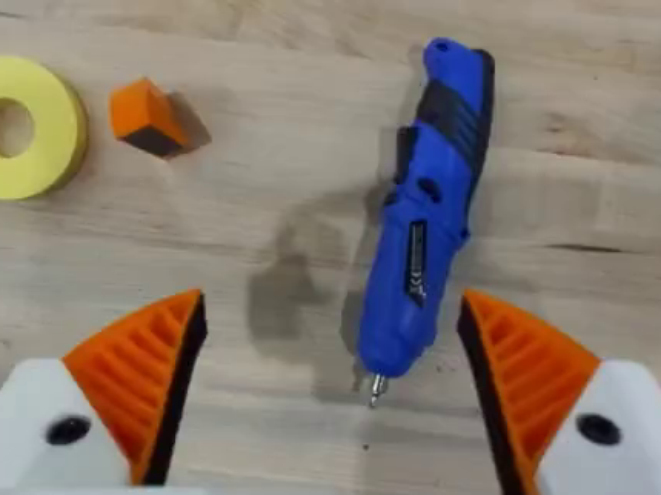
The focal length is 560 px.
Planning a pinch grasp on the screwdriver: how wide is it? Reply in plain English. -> Probably around 5.3 centimeters.
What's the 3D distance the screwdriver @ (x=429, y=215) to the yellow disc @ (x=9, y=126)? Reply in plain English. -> I'd say 27.2 centimeters.
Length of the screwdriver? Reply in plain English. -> Roughly 19.9 centimeters at its longest.
